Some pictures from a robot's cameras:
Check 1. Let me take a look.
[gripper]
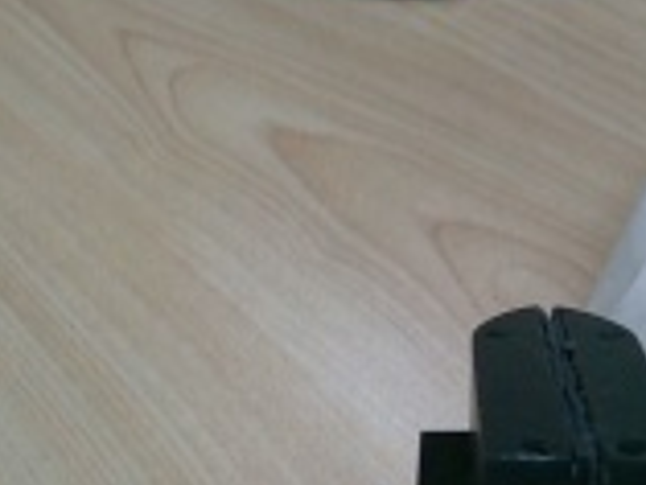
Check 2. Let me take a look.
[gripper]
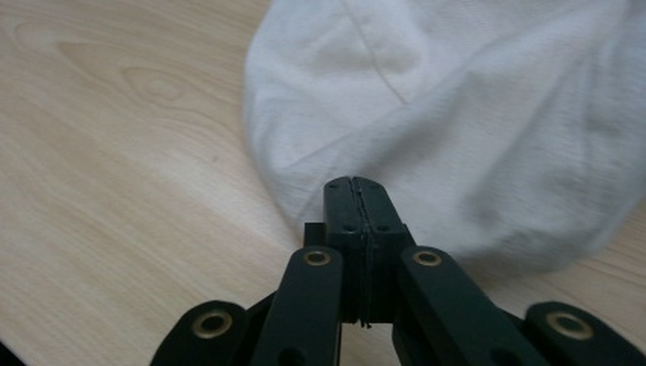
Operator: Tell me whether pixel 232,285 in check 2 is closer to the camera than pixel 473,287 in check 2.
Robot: Nope
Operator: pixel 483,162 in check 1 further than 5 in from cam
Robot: Yep
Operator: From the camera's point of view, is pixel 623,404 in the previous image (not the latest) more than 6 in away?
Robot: Nope
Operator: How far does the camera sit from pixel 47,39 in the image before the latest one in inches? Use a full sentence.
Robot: Pixel 47,39 in the image before the latest one is at a depth of 11.4 in.
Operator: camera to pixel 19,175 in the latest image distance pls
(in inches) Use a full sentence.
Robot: The distance from the camera to pixel 19,175 in the latest image is 6.6 in.
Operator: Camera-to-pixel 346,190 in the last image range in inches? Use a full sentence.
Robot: Measured from the camera, pixel 346,190 in the last image is 4.2 in away.
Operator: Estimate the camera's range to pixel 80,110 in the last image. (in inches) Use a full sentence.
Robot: The depth of pixel 80,110 in the last image is 7.2 in.
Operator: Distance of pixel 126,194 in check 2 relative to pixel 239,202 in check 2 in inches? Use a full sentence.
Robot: The estimated distance from pixel 126,194 in check 2 to pixel 239,202 in check 2 is 2.2 in.
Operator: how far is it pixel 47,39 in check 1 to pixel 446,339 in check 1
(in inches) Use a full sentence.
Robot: Taking depth into account, pixel 47,39 in check 1 and pixel 446,339 in check 1 are 6.7 in apart.
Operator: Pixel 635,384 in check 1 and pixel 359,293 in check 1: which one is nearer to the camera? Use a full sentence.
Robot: Out of pixel 635,384 in check 1 and pixel 359,293 in check 1, closest to the camera is pixel 635,384 in check 1.
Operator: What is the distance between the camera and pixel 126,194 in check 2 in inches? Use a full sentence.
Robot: Pixel 126,194 in check 2 appears at a camera distance of 6.2 in.
